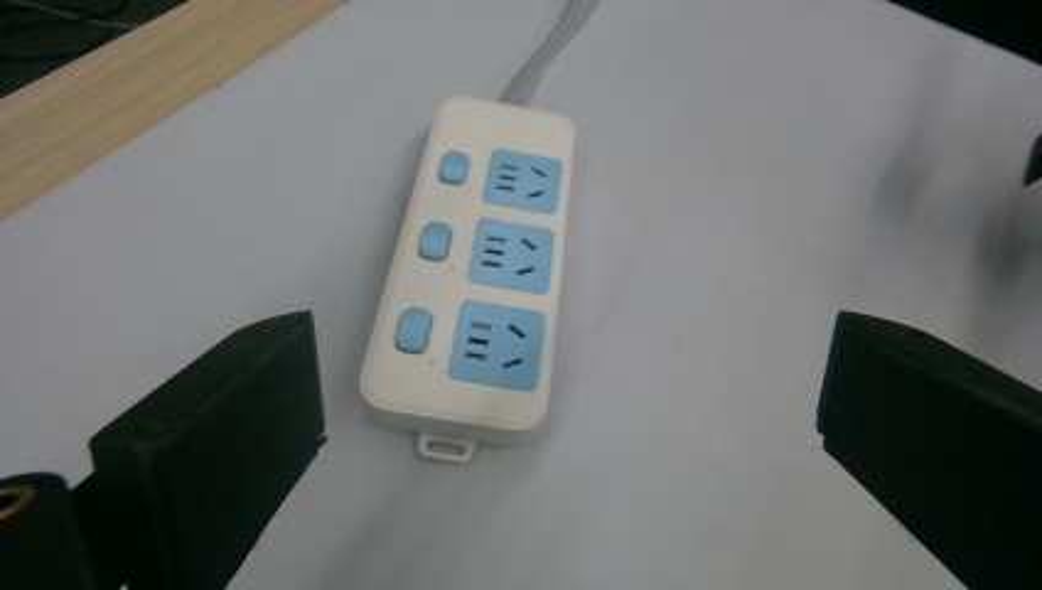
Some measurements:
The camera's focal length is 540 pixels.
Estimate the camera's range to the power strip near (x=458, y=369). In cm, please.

In this image, the depth of the power strip near (x=458, y=369) is roughly 20.1 cm.

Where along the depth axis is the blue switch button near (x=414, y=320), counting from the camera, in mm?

The blue switch button near (x=414, y=320) has a depth from the camera of 207 mm.

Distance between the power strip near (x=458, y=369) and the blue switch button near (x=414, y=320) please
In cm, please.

The estimated distance from the blue switch button near (x=414, y=320) to the power strip near (x=458, y=369) is 2.6 cm.

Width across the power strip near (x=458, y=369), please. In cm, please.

The span of the power strip near (x=458, y=369) from edge to edge is 6.8 cm.

